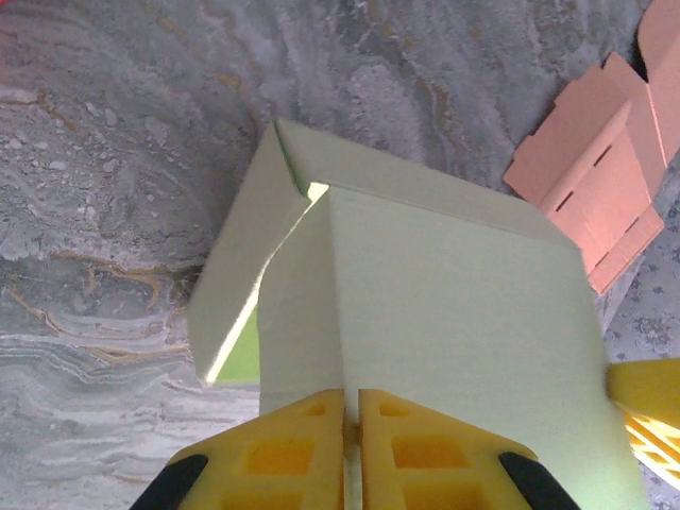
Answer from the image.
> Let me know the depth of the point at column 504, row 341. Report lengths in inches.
5.2 inches, roughly.
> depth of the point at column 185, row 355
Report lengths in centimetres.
20.0 centimetres.
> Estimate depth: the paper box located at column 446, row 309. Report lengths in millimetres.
About 121 millimetres.
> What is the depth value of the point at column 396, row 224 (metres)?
It's about 0.120 metres away.
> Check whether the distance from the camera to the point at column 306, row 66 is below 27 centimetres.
Yes
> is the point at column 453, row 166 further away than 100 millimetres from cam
Yes
